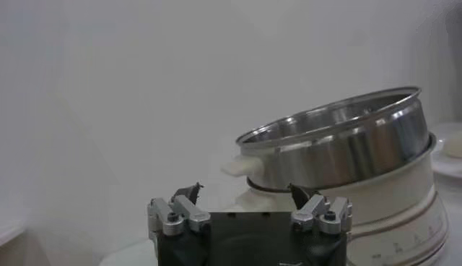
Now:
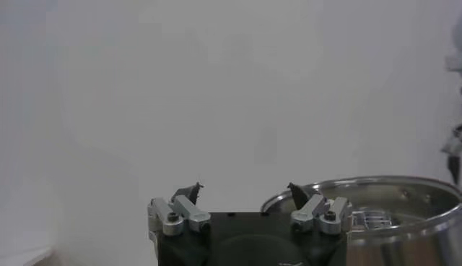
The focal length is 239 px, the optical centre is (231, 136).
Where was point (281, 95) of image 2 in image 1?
[246, 38]
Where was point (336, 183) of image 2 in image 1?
[308, 113]
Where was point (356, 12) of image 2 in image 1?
out of view
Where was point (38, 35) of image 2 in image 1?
out of view
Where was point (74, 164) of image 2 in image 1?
[32, 134]
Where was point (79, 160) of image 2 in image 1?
[37, 129]
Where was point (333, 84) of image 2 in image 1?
[297, 22]
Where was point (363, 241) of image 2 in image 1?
[334, 136]
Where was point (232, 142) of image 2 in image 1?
[201, 92]
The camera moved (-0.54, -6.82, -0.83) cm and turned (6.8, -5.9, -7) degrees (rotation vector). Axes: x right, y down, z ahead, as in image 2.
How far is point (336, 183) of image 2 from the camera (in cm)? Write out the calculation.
Same point in image 1: (308, 113)
Lens distortion: small
Without the rotation = (308, 113) rotated by (-6.8, 5.9, 7) degrees = (337, 152)
Shift in y = 152 - 183 = -31 px
Pixels from centre = 152 - 136 = 16 px
Depth = (focal length · move down - pixels from centre · move ahead) / shift = (239 · (-6.82) - 16 · (-0.83)) / (-31) = (-1629.98 - (-13.28)) / (-31) = -1616.7 / (-31) = 52.2 cm
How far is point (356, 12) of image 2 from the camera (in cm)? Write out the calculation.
Same point in image 1: out of view, so can't triangulate
Estimated depth ≈ 75.0 cm
